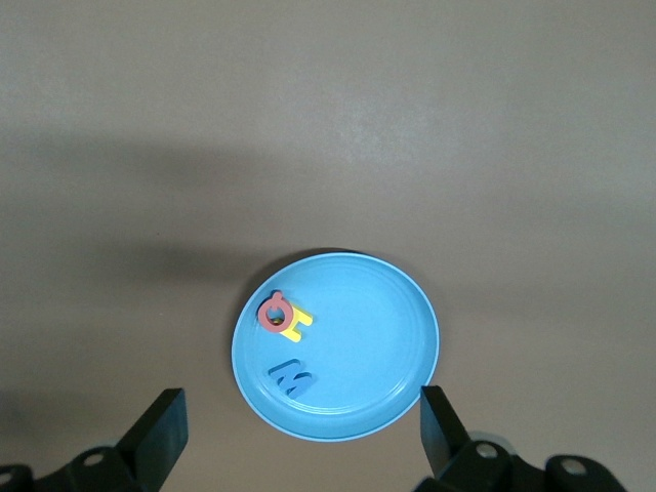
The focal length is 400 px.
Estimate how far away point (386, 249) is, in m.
0.379
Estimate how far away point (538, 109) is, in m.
0.364
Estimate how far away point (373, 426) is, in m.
0.400
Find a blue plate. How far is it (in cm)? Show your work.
Position in the image: (338, 384)
Edges: (233, 346), (438, 346)
Span in the image = 438 - 233 = 205 px
Physical span ~ 19.5 cm
Distance = focal length * physical span / span in the image = 400 * 19.5 / 205 = 38.0 cm
